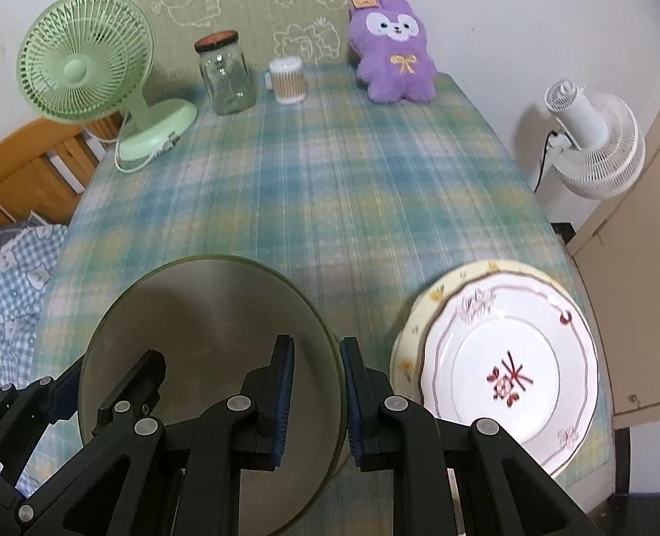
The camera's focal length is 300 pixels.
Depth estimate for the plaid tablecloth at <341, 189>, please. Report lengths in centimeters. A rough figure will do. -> 34 cm
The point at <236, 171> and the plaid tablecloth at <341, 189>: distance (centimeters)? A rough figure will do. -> 14 cm
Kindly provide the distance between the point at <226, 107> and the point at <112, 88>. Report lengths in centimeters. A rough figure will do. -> 20 cm
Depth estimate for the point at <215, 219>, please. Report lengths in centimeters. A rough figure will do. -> 33 cm
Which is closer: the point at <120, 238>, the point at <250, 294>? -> the point at <250, 294>
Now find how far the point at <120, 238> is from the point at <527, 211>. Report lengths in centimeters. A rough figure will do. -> 53 cm
